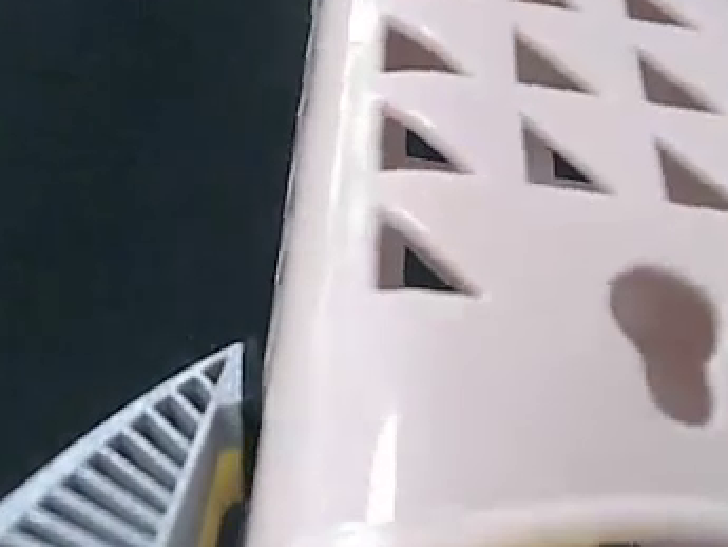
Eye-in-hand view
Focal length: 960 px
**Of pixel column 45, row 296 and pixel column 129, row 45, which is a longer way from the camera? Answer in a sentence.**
Pixel column 129, row 45 is farther.

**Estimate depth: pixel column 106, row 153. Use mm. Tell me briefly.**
Estimated at 199 mm.

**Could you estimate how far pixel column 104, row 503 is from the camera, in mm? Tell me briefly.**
Close to 98 mm.

